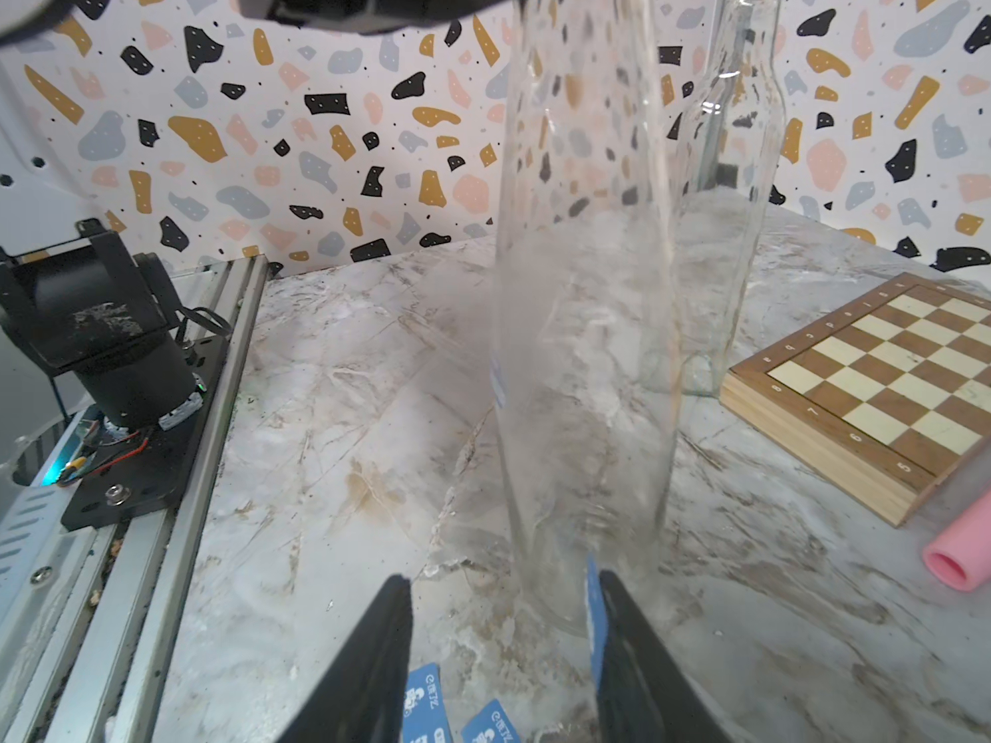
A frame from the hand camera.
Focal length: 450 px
Prompt: Check the distance from my fingertips to the blue label at [420, 714]. In meters, please.
Response: about 0.156 m

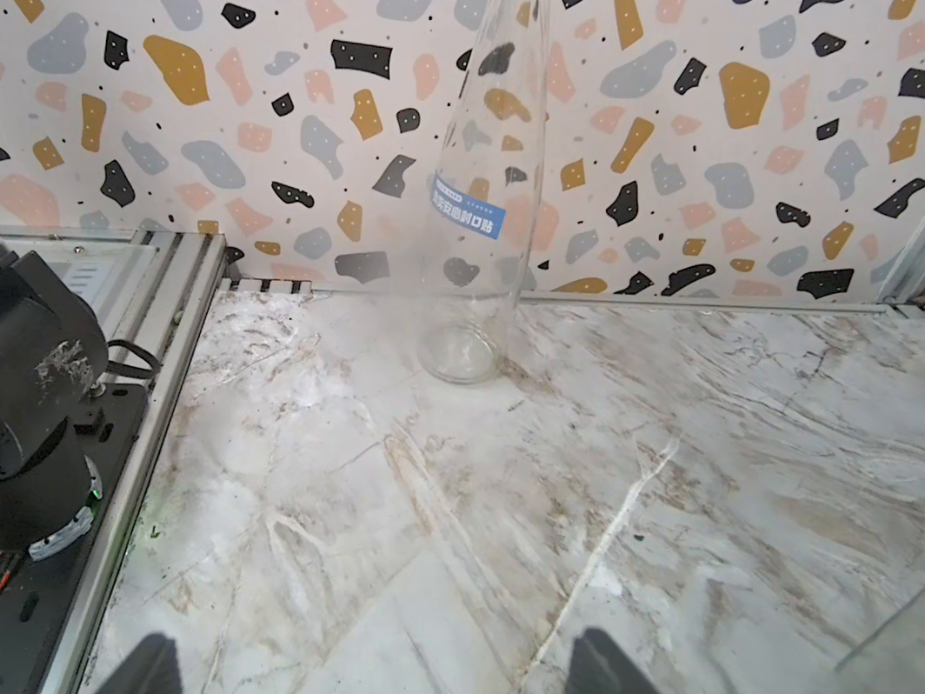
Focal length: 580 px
Prompt: Check the distance from my fingertips to the blue label at [466, 210]. In meters, please.
Response: about 0.301 m

